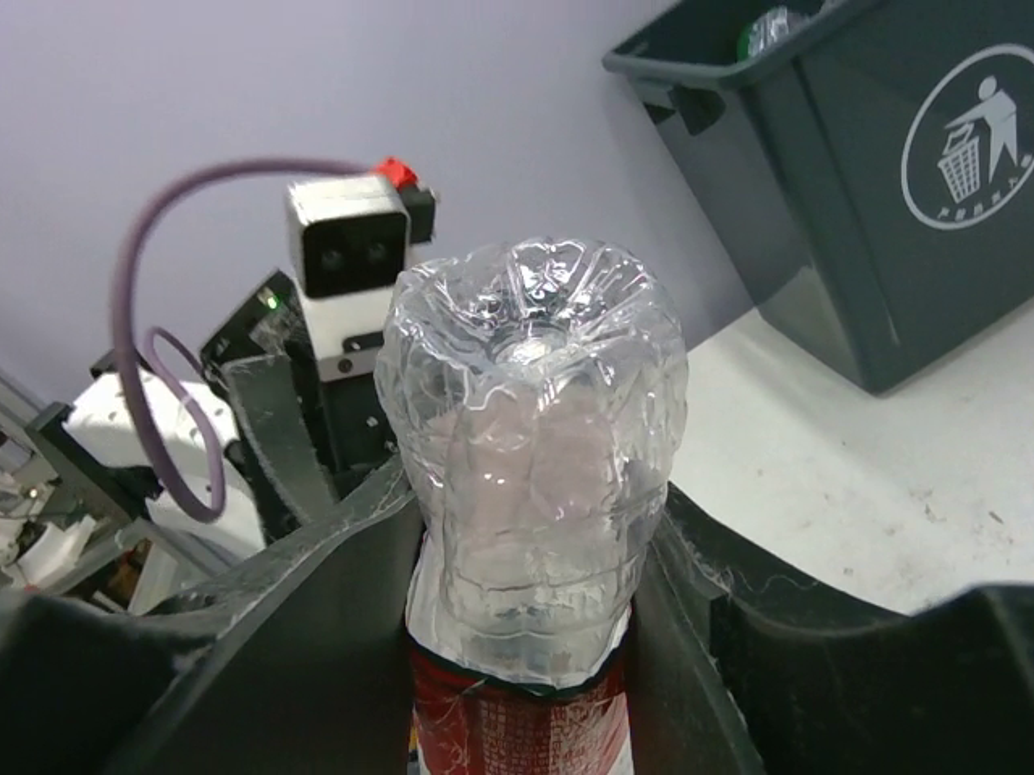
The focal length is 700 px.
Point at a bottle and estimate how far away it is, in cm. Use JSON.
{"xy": [535, 404], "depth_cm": 9.8}
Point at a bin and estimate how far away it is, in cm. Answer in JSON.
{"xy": [907, 178], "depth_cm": 51.3}
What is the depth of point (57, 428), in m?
0.49
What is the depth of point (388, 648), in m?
0.11
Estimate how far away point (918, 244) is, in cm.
54.7
